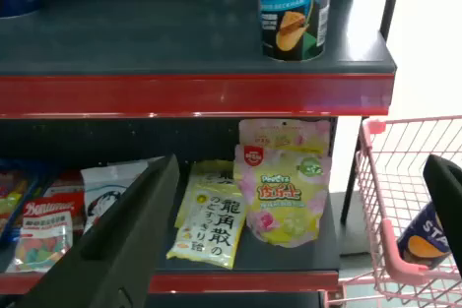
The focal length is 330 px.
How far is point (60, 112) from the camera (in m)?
0.33
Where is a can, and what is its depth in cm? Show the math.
Location: (294, 19)
Endpoints: (261, 30), (326, 30)
Apparent size = 326 - 261 = 65 px
Real size ≈ 6.2 cm
Depth = focal length · real size / apparent size = 330 · 6.2 / 65 = 31.5 cm
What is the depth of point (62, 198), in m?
0.71
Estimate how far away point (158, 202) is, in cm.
10.5
